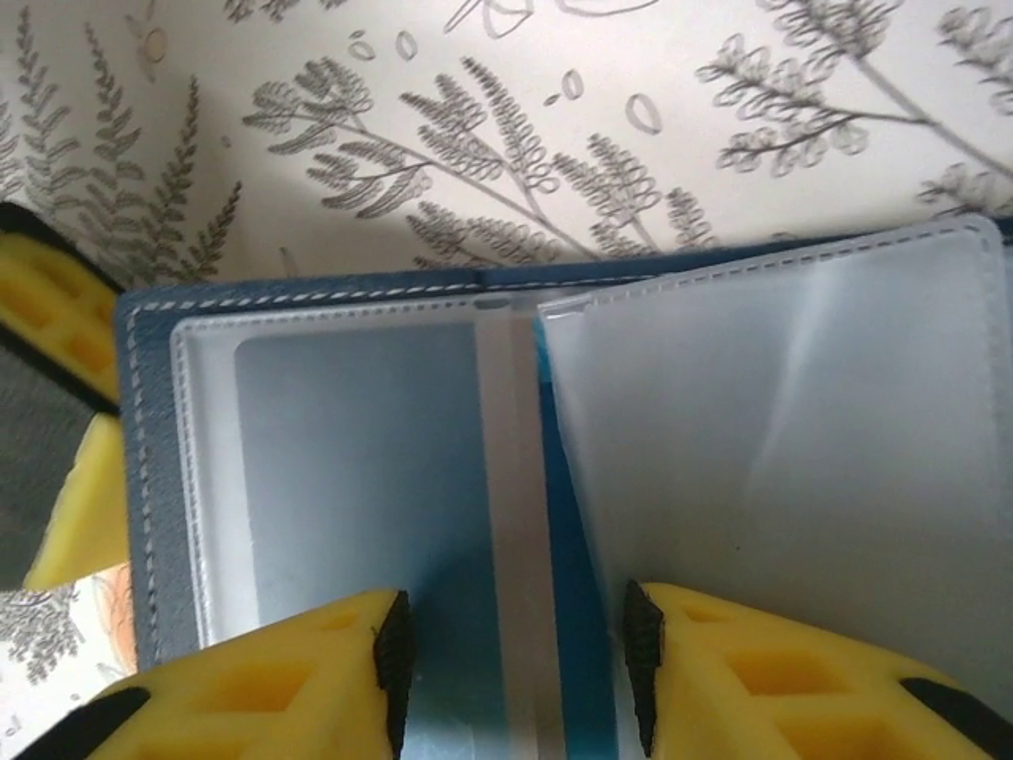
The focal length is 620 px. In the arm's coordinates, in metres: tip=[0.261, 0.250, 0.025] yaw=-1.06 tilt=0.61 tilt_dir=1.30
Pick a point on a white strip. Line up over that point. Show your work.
White strip: pixel (510, 459)
Where the gripper would land: (520, 614)
Offset right in the picture: about -0.001 m
Offset up in the picture: about 0.023 m
Picture right, in the arm's axes = (cos(yaw), sin(yaw)) = (cos(-1.06), sin(-1.06)) = (0.489, -0.872)
Picture up, in the arm's axes = (-sin(yaw), cos(yaw)) = (0.872, 0.489)
Move = offset right * picture right + offset up * picture up = -0.001 * (0.489, -0.872) + 0.023 * (0.872, 0.489) = (0.020, 0.012) m
New position = tip + move = (0.261, 0.250) + (0.020, 0.012) = (0.281, 0.262) m
Distance to move = sqrt(0.020^2 + 0.012^2) = 0.023 m
Lined up before moving (within 0.02 m)? 0.023 >= 0.02, so no
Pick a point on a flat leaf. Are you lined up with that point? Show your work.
Flat leaf: pixel (214, 475)
Where the gripper would land: (520, 614)
Offset right in the picture: about -0.046 m
Offset up in the picture: about 0.021 m
Picture right, in the arm's axes = (cos(yaw), sin(yaw)) = (cos(-1.06), sin(-1.06)) = (0.489, -0.872)
Picture up, in the arm's axes = (-sin(yaw), cos(yaw)) = (0.872, 0.489)
Move = offset right * picture right + offset up * picture up = -0.046 * (0.489, -0.872) + 0.021 * (0.872, 0.489) = (-0.004, 0.050) m
New position = tip + move = (0.261, 0.250) + (-0.004, 0.050) = (0.257, 0.300) m
Distance to move = sqrt((-0.004)^2 + 0.050^2) = 0.050 m
Lined up (within 0.02 m)? 0.050 >= 0.02, so no
